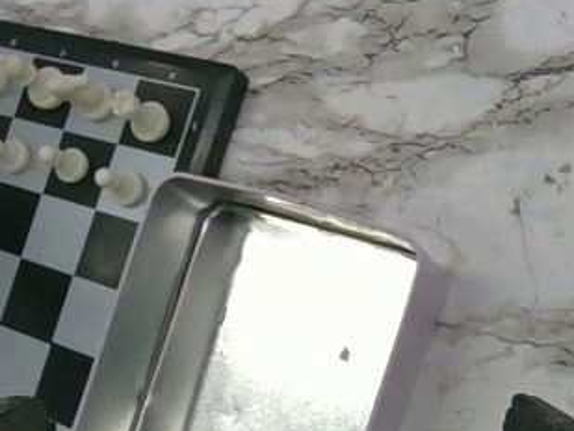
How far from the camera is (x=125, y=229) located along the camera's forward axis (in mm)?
363

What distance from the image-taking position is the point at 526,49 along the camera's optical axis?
0.333 m

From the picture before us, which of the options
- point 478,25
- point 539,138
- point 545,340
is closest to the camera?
point 545,340

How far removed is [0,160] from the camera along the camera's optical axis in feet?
1.300

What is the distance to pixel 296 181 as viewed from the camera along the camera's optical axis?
355 mm

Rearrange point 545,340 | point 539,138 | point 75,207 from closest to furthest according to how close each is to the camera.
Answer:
point 545,340, point 539,138, point 75,207

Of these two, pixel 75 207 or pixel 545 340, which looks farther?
pixel 75 207

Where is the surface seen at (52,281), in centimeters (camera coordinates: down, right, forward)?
(3.1, -10.7, 36.9)

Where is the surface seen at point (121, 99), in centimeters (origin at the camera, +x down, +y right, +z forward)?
(-4.8, -6.9, 34.8)

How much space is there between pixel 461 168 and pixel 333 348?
90mm

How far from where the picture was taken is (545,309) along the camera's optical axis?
0.304m

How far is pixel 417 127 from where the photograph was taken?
341mm

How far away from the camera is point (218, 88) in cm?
36.3

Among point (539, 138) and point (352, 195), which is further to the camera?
point (352, 195)

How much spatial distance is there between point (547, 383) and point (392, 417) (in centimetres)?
6.0

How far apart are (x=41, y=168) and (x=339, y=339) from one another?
0.542 ft

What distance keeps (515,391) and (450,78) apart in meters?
0.131

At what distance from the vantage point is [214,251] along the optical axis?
35.8 cm

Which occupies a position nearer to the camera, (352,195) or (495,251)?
(495,251)

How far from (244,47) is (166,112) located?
4.9 centimetres

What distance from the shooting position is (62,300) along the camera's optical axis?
366 mm

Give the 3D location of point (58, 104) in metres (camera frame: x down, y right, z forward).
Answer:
(-0.051, -0.107, 0.389)

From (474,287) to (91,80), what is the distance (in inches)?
7.43
